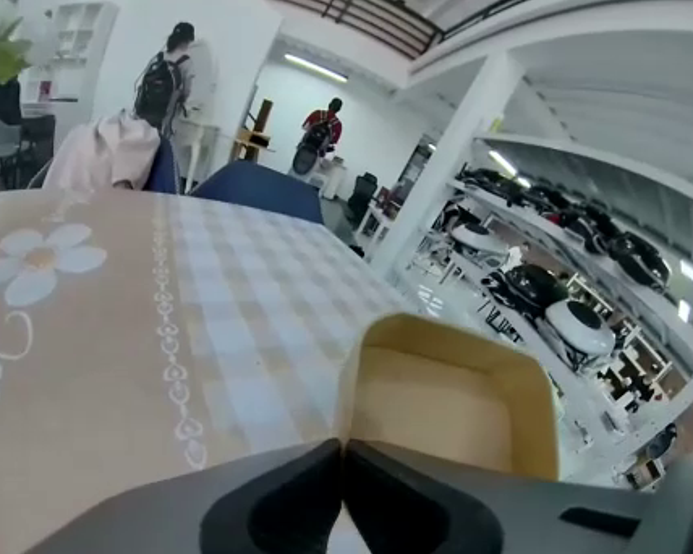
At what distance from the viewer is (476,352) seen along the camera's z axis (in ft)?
0.49

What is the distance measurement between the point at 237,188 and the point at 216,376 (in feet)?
1.93

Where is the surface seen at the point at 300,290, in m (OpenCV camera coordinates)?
(-0.066, 0.019, 0.348)

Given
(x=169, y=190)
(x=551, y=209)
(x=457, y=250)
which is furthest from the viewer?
(x=457, y=250)

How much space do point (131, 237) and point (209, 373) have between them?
0.816 ft

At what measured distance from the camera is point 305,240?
53.4 centimetres

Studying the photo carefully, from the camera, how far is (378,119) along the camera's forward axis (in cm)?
448.3

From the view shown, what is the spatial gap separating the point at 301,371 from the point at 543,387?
20.6 cm

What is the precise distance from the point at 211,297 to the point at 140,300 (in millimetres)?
76

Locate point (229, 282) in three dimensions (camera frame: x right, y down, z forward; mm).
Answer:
(-146, 4, 288)

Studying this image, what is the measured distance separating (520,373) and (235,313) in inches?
10.61

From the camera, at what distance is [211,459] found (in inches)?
4.66

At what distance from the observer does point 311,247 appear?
51.7 centimetres

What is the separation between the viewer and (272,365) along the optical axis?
0.21 m

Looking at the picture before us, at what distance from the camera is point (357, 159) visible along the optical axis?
15.813 feet

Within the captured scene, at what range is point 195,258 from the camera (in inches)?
11.73

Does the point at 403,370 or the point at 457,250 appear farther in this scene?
the point at 457,250

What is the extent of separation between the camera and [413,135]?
4724 mm

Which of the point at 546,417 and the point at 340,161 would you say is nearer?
the point at 546,417

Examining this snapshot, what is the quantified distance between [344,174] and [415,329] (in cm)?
523.9

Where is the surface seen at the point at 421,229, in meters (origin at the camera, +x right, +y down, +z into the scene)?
(0.646, -0.423, 2.102)

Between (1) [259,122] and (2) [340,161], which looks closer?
(1) [259,122]

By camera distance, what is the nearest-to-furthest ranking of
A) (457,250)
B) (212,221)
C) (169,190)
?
(212,221) → (169,190) → (457,250)
